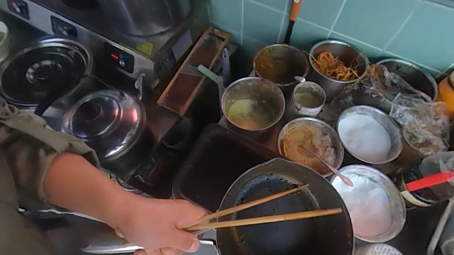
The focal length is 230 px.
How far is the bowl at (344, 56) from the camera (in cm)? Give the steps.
Edges: (314, 82), (354, 45)
Physical span ≈ 15.0 cm
Span in pixels = √((354 - 314)² + (82 - 45)²) = 54 px
Distance = focal length · physical span / span in pixels = 230 · 15.0 / 54 = 63.9 cm
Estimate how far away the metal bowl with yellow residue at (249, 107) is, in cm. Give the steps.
Edges: (220, 104), (285, 104)
Physical span ≈ 17.3 cm
Span in pixels = 285 - 220 = 65 px
Distance = focal length · physical span / span in pixels = 230 · 17.3 / 65 = 61.2 cm
